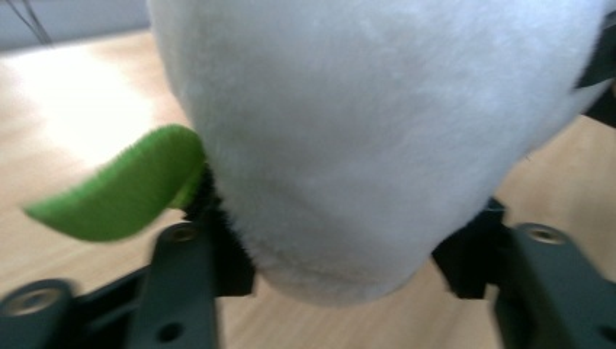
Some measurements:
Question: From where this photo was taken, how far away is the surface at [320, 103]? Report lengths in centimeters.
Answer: Approximately 5 centimeters.

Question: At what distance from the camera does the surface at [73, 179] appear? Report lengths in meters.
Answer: Close to 0.22 meters.

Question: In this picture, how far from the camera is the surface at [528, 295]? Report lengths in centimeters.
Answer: Somewhere near 6 centimeters.

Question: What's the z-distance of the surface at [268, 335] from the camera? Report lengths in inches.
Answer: Estimated at 7 inches.

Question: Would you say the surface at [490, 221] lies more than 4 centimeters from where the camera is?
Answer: yes

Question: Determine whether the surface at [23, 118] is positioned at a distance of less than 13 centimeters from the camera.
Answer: no

